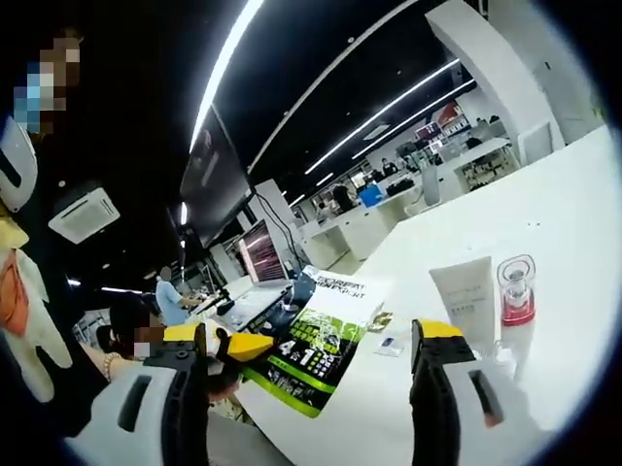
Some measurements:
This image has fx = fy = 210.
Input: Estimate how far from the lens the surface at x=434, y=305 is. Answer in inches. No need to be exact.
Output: about 14 in
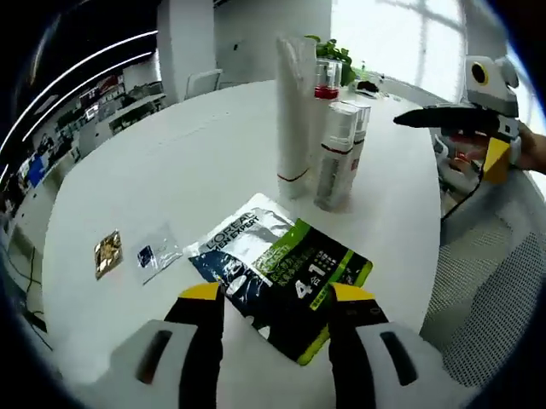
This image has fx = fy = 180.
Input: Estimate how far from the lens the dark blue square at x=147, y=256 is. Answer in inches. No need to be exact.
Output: about 7 in
